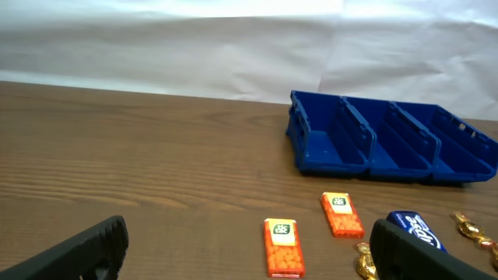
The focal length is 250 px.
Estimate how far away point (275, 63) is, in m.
0.576
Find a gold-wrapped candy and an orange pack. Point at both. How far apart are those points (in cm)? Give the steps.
Gold-wrapped candy: pixel (363, 247), depth ≈ 29.1 cm
Orange pack: pixel (284, 253), depth ≈ 26.5 cm
Difference in the image plane ≈ 9.7 cm
Depth difference = 29.1 − 26.5 = 2.6 cm
Straight-line distance = √(difference in the image plane² + depth difference²) = √(9.7² + 2.6²) = 10.0 cm
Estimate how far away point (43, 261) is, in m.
0.065
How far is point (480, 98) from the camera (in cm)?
64.3
